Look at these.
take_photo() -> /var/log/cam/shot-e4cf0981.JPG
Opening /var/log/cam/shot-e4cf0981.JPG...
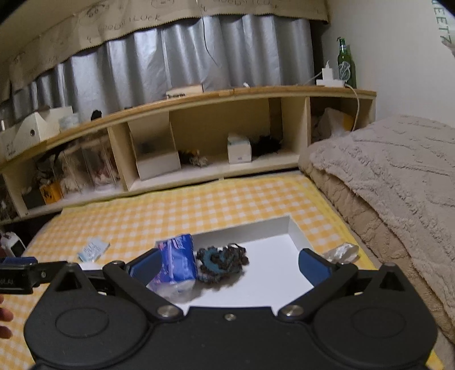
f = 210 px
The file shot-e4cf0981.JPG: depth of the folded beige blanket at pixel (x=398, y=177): 35.5 cm
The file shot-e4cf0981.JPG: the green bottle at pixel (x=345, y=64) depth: 72.2 cm
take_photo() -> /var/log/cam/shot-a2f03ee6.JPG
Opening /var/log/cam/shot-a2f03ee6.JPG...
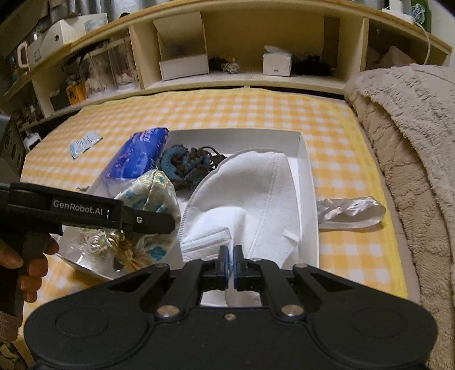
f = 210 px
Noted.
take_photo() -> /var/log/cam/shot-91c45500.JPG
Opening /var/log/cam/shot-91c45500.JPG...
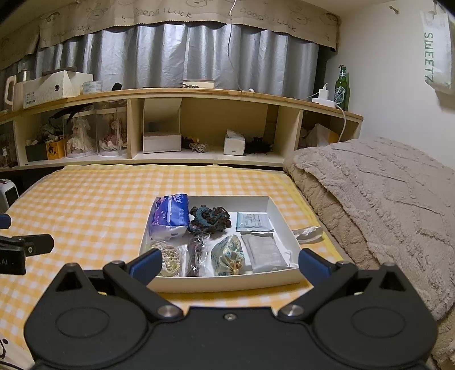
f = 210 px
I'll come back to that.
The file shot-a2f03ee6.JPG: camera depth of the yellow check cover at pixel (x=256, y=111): 47.1 cm
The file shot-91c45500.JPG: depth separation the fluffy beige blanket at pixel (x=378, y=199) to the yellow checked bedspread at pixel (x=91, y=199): 12.4 cm
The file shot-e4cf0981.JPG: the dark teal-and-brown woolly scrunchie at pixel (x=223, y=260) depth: 39.4 cm
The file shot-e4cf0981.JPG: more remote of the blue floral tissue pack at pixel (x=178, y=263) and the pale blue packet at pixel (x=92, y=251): the pale blue packet
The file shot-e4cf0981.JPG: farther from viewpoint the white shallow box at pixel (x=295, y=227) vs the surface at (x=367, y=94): the surface at (x=367, y=94)
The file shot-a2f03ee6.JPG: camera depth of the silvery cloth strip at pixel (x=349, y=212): 25.8 cm
